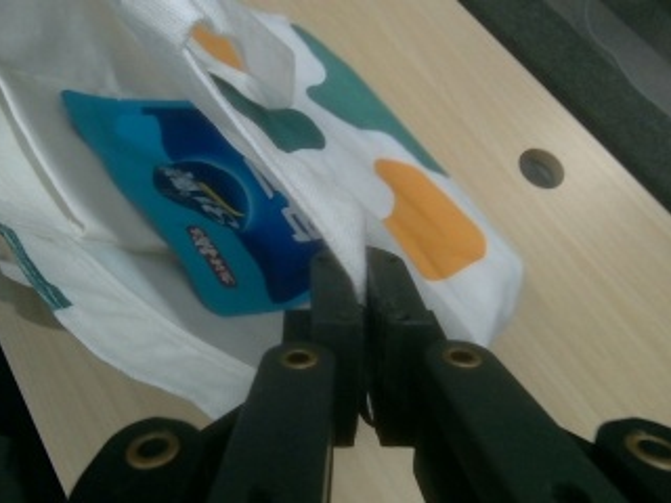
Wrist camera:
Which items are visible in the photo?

Patterned bag, blue packet, table, black gripper

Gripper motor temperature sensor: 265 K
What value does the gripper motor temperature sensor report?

The gripper motor temperature sensor reports 265 K.

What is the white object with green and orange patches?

It is a fabric bag.

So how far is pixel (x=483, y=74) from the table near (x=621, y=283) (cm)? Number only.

26.6

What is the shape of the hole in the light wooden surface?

The hole is round.

